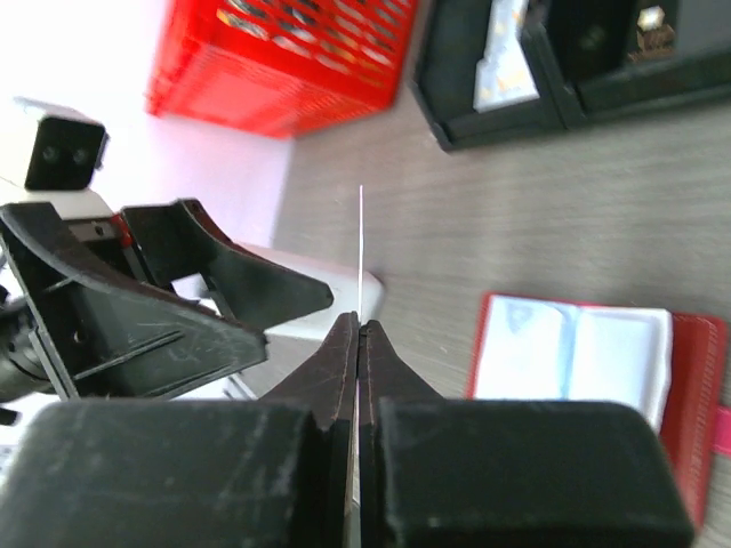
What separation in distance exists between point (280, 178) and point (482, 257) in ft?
1.85

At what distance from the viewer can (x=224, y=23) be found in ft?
1.29

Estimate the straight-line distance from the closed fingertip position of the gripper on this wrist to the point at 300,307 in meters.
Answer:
0.13

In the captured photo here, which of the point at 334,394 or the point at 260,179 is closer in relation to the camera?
the point at 334,394

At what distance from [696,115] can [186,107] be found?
0.65 metres

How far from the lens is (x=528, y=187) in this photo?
1.089 ft

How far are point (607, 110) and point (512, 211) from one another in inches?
4.05

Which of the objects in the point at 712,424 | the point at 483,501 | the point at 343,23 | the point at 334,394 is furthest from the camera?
the point at 343,23

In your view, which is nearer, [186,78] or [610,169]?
[610,169]

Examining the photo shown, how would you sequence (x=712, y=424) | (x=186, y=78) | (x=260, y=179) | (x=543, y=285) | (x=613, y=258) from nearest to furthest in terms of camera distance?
(x=712, y=424), (x=613, y=258), (x=543, y=285), (x=186, y=78), (x=260, y=179)

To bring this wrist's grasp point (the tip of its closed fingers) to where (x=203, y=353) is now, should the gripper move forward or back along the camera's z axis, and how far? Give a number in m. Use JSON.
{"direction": "forward", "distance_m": 0.036}

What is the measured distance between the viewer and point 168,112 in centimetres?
74.4

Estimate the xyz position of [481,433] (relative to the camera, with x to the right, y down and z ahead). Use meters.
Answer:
(0.008, 0.012, 0.033)

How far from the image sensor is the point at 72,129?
231 millimetres

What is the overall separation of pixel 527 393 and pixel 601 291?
0.08 metres

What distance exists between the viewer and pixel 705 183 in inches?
9.15

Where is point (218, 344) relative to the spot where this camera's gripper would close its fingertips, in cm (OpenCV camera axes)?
(-5.8, 1.1, 3.4)

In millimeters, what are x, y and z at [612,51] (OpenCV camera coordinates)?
(151, -136, 272)

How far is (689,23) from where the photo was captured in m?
0.24

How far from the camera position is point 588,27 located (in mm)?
262

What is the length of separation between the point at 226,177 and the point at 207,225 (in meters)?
0.57

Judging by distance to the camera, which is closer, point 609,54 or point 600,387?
point 600,387

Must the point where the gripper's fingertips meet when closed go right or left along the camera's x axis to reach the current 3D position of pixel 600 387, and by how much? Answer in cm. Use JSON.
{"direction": "right", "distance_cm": 12.8}

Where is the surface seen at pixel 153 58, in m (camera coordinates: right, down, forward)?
(-0.357, -0.359, 0.739)

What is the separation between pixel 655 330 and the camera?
21.2cm

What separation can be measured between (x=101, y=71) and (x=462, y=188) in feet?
2.12

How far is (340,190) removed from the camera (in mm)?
603
